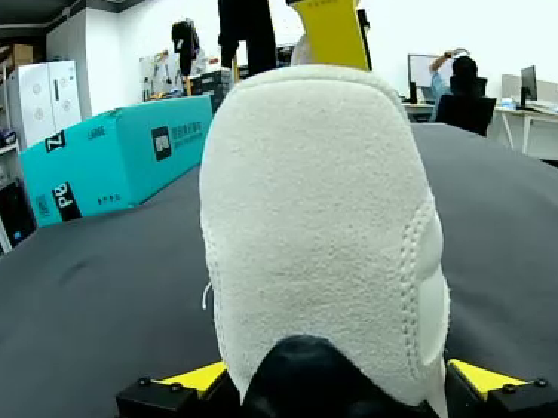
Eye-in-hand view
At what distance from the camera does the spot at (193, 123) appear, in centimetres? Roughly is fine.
67cm or so.
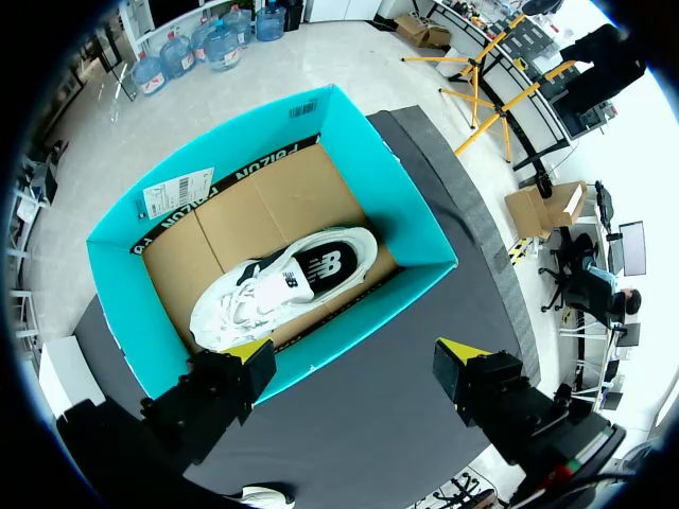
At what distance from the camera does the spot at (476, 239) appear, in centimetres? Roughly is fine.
45cm or so.
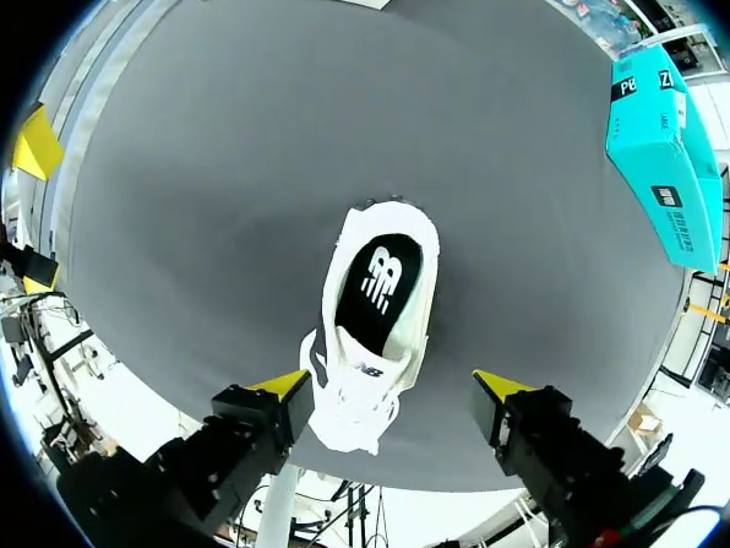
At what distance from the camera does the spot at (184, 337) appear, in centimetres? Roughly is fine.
29cm or so.
